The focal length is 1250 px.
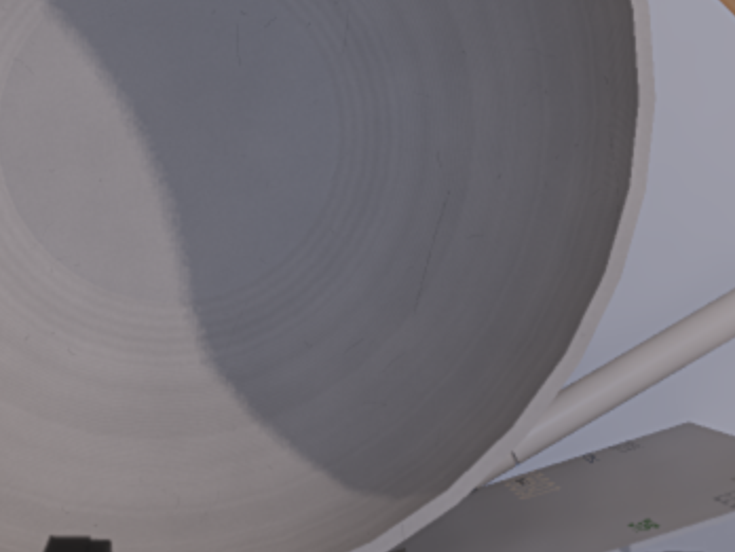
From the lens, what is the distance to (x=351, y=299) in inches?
11.07

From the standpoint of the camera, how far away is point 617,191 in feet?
0.75

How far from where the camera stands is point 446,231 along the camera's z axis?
0.28 meters

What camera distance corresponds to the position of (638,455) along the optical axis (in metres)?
0.27

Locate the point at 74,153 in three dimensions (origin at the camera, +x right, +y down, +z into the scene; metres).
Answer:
(-0.067, -0.028, 0.286)

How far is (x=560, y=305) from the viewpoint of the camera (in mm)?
238

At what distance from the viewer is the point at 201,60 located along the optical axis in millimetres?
287

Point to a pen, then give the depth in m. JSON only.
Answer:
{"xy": [700, 335], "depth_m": 0.283}

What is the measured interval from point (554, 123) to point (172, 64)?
0.09m

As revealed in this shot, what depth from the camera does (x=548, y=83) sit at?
0.844ft

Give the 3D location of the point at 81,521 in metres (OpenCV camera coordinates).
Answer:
(-0.057, 0.049, 0.250)

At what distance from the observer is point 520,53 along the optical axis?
264 mm

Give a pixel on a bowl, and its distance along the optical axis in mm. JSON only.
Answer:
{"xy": [165, 159], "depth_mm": 287}
